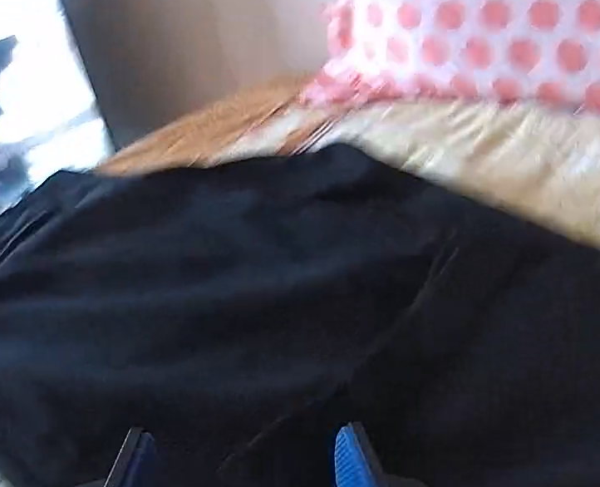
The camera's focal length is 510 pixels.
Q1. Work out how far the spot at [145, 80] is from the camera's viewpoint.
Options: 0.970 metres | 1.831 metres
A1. 0.970 metres

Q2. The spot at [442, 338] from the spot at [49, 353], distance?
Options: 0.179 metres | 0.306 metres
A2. 0.179 metres

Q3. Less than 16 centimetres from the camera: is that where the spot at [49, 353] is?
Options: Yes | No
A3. No

